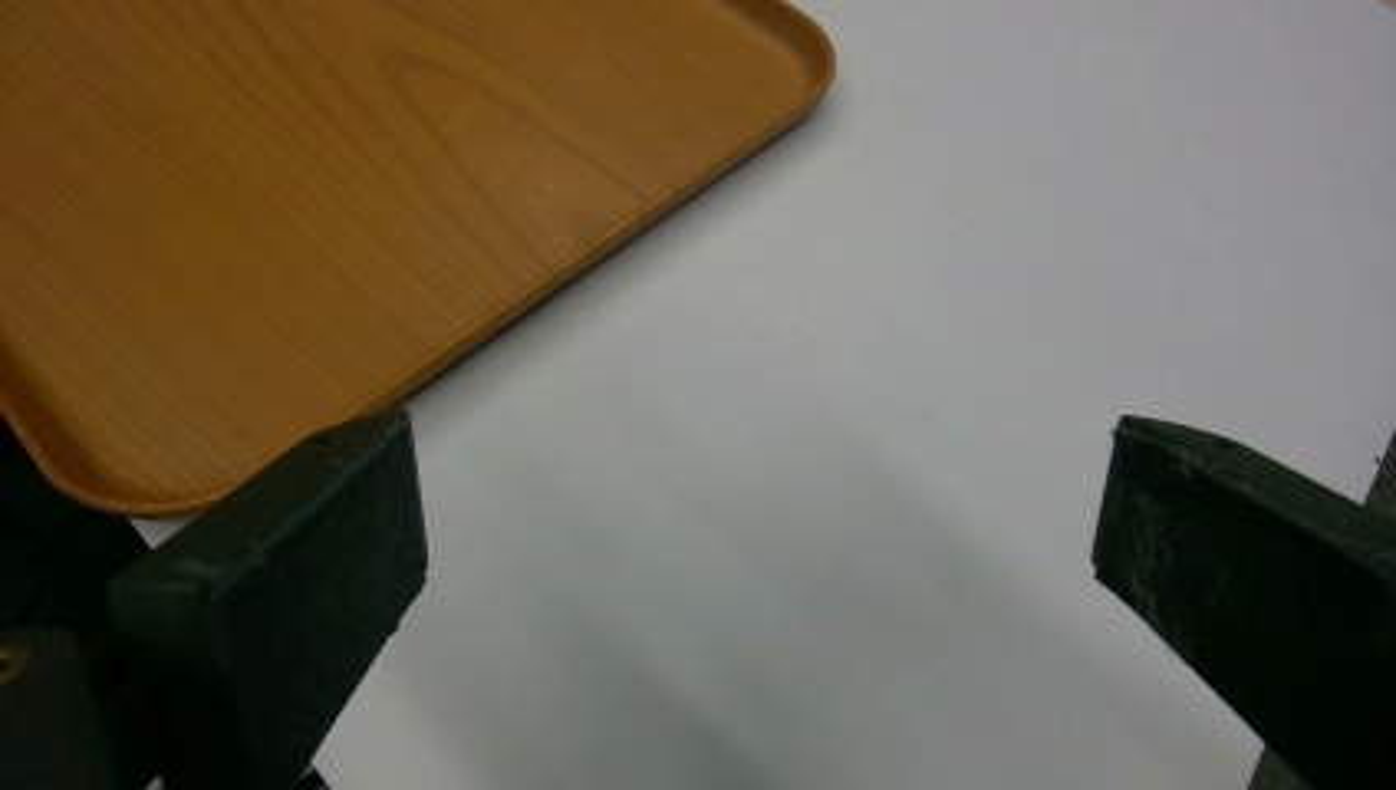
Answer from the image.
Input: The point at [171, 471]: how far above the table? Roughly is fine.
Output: 0 centimetres
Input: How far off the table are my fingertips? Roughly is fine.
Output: 7 centimetres
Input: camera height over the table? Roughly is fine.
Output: 17 centimetres
